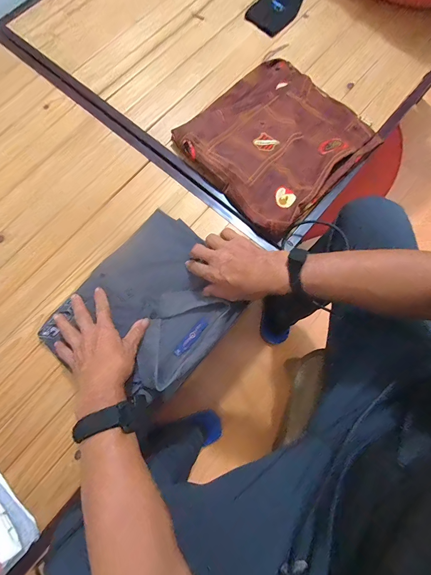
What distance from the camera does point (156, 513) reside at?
291mm

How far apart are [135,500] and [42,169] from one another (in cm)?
55.7

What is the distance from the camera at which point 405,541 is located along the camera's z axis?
10.97 inches

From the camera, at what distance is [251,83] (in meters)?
0.593

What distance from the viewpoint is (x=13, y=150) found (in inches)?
21.91

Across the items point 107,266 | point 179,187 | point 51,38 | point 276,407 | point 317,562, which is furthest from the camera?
point 276,407

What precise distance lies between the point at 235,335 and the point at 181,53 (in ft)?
2.482

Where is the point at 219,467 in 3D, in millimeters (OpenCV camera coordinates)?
(11, 473, 774)

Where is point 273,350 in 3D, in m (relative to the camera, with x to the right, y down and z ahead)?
(0.169, 0.185, 0.860)

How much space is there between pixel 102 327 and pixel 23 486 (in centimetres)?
25.9

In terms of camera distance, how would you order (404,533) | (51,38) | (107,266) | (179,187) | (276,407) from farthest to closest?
(276,407) → (51,38) → (179,187) → (107,266) → (404,533)

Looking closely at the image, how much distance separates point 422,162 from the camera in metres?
1.030

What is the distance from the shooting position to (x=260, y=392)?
0.840 meters

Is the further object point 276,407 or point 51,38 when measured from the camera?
point 276,407

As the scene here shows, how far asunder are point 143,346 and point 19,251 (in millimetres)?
285

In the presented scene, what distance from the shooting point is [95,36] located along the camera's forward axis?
655 millimetres

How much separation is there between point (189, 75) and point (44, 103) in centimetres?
30.6

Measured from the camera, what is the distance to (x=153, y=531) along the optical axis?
277 mm

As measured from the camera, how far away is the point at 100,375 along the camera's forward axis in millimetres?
365

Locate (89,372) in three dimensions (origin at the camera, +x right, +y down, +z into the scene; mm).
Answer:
(-160, 108, 374)

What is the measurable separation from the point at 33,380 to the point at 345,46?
0.937m

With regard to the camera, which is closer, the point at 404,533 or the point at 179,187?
the point at 404,533

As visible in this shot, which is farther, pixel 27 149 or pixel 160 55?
pixel 160 55
